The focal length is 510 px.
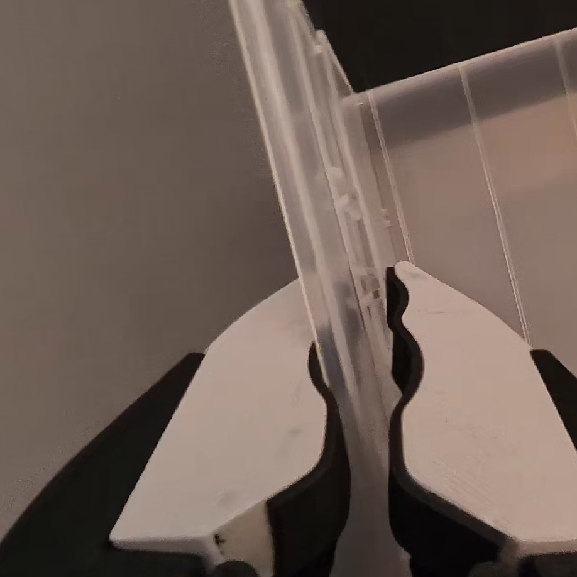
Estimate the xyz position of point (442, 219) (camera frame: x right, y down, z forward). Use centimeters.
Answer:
(5.9, -2.5, 18.1)

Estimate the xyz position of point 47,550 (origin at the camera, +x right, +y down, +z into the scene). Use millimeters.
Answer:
(-29, 33, 69)

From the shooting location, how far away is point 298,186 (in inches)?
3.94

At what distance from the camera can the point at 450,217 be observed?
0.592ft

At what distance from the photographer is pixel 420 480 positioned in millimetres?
69

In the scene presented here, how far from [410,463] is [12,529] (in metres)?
0.053

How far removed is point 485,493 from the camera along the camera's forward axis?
65 millimetres

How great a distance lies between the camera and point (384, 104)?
18.7cm

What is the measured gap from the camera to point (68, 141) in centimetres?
22.0

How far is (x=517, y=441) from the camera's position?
71 millimetres

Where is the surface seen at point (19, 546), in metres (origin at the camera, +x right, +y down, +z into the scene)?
(-0.032, 0.033, 0.070)

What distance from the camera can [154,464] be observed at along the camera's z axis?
0.257 feet

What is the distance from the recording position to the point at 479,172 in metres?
0.178
